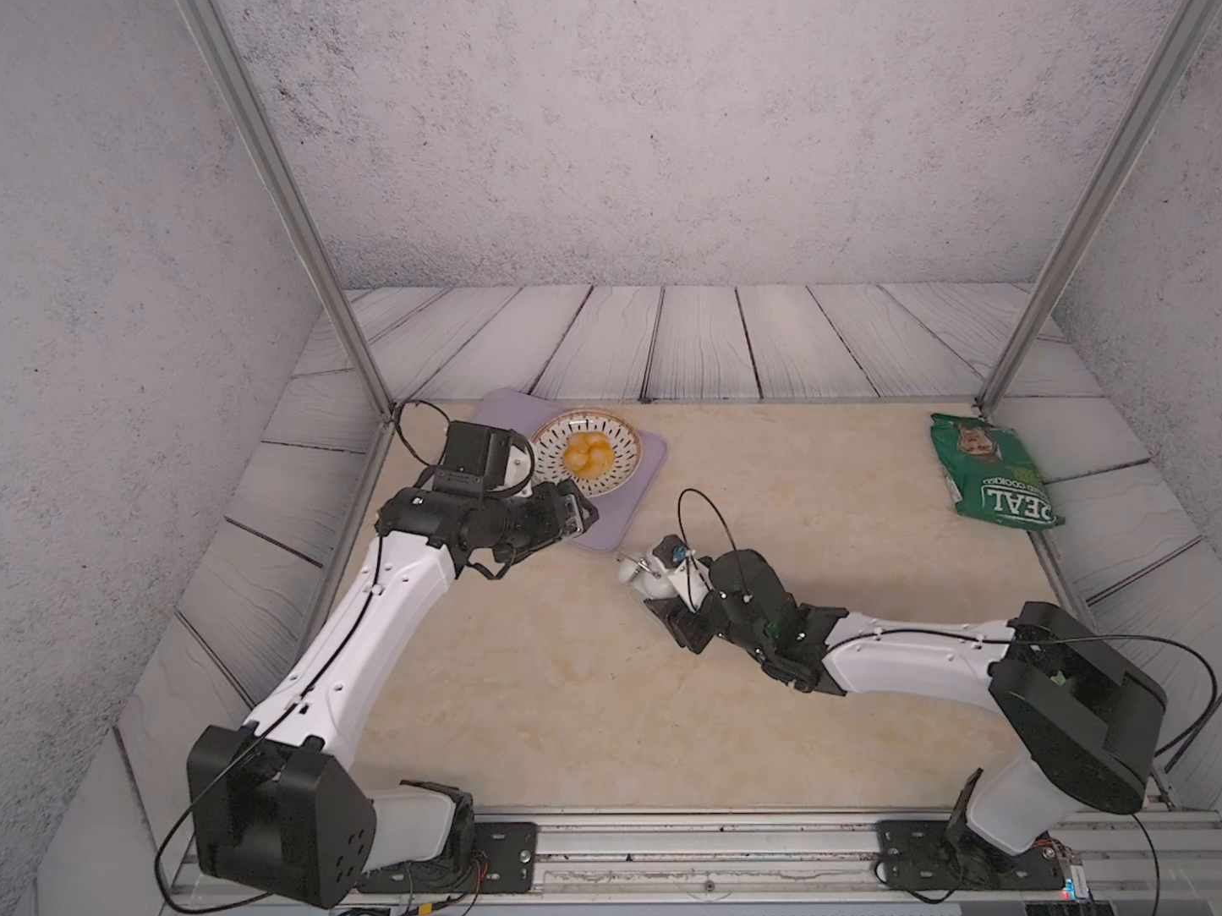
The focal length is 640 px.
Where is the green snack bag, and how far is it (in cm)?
(994, 476), 106.0 cm
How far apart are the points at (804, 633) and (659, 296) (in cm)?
64.3
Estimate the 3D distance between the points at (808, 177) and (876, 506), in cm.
53.9
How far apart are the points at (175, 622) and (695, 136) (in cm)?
89.4
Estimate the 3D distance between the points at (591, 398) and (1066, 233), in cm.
84.8
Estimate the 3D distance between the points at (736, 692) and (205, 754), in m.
0.64
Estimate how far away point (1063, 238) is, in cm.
100.2
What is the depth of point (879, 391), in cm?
126.0
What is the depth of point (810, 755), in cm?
82.4
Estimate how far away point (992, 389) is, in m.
1.22
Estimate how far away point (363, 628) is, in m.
0.47
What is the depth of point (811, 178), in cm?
93.9
